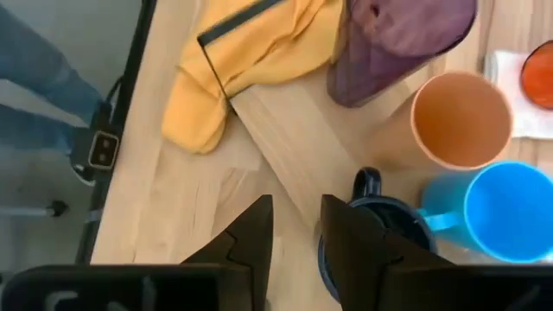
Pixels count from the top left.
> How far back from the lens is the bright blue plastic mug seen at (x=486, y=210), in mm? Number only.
308
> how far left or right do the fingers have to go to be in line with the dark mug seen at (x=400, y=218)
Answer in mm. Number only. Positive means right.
+107
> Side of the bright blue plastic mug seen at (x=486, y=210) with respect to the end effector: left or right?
right
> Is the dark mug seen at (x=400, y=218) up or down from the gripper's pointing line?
down
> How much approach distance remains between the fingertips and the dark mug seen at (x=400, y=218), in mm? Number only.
131
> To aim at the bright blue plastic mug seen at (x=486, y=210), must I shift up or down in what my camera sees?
down
